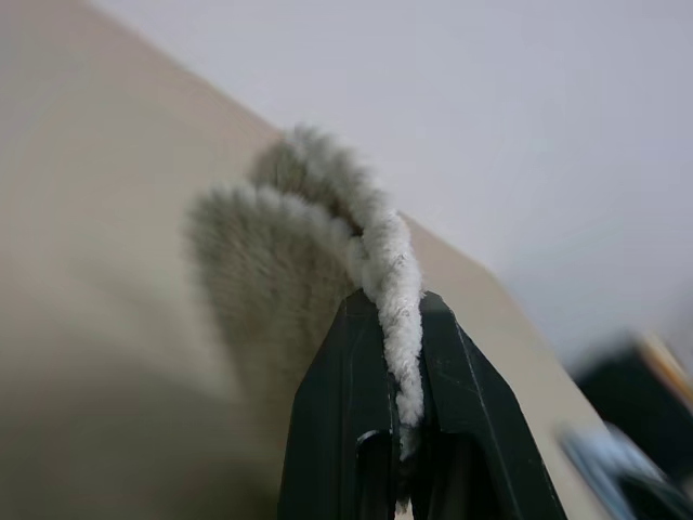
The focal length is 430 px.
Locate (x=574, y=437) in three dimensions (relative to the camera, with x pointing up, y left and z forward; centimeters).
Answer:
(-21.4, -27.7, 51.6)

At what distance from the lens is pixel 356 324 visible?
0.070 meters

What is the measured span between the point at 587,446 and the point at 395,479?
56.1 cm

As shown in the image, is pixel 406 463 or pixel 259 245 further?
pixel 259 245

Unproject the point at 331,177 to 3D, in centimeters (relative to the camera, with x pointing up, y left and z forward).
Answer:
(1.8, 0.3, 9.1)

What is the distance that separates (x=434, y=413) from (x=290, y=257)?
0.161 ft

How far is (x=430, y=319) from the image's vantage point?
0.071 meters

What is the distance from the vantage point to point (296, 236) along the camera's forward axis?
0.308 feet

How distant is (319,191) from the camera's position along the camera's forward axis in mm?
93

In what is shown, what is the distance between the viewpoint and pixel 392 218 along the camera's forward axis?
8.1cm

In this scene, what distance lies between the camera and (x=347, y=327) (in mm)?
69

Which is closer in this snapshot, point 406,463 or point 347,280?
point 406,463

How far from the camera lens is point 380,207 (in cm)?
8.2

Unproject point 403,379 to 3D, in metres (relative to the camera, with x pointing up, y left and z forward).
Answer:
(-0.017, -0.008, 0.063)

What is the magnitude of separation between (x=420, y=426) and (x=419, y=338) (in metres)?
0.013

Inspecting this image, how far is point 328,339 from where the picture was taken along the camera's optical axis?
6.9 centimetres

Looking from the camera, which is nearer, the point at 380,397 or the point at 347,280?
the point at 380,397

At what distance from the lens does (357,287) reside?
80mm

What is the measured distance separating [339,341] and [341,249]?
0.024 meters

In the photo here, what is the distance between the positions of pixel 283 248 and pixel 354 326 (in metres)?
0.034
